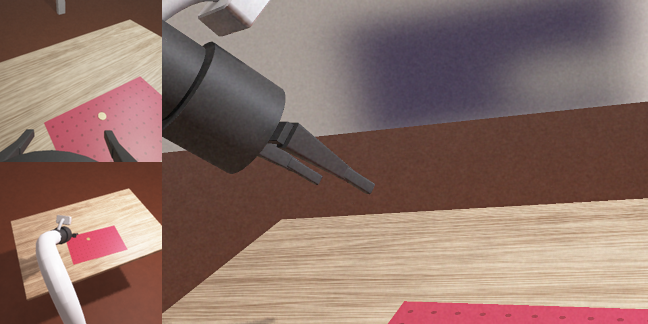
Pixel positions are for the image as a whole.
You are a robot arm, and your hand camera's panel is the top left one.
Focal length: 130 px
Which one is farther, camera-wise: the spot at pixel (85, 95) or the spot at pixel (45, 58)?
spot at pixel (45, 58)
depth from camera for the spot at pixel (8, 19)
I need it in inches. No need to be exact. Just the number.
85
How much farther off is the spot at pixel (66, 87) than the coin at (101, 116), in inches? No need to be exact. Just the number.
2
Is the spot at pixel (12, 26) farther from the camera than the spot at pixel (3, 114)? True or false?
True
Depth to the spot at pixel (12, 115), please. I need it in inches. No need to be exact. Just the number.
13
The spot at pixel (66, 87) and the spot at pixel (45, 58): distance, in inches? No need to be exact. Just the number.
6
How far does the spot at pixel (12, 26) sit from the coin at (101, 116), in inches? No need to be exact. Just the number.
87
